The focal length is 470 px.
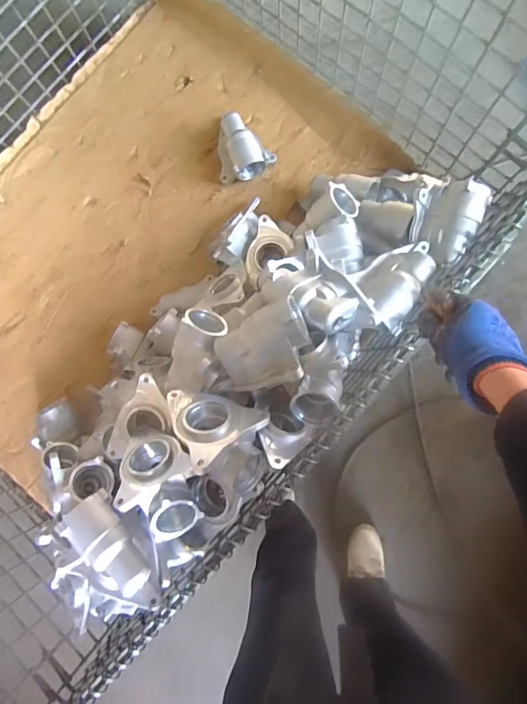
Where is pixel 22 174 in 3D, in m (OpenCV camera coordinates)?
(-0.588, -0.434, 1.141)

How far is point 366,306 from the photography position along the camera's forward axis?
0.732 metres

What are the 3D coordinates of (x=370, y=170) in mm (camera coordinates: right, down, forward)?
(253, -427, 1099)

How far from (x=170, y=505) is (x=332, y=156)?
0.861 meters

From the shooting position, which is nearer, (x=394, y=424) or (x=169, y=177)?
(x=169, y=177)

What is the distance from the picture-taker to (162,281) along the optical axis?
3.592 ft

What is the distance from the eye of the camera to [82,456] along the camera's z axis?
917 mm

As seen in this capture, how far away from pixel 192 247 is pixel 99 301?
0.823 ft

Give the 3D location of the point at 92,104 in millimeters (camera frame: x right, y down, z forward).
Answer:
(-417, -601, 1135)

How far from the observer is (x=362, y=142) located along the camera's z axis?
3.594 feet

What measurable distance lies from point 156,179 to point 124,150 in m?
0.113

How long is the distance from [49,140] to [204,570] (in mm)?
1045

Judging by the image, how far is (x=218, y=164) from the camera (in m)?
1.107

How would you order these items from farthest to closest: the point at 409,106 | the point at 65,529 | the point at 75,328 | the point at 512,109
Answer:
the point at 75,328
the point at 409,106
the point at 512,109
the point at 65,529

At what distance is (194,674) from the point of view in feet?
3.970

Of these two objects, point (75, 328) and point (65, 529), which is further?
point (75, 328)

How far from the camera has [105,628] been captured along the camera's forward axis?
897mm

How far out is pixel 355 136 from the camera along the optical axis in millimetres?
1096

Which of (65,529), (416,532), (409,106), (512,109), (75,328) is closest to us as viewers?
(65,529)

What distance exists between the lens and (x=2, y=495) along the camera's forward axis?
1012 mm

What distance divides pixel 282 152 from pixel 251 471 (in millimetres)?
766

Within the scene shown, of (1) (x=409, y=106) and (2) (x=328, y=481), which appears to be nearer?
(1) (x=409, y=106)

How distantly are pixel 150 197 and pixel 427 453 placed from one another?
941 mm
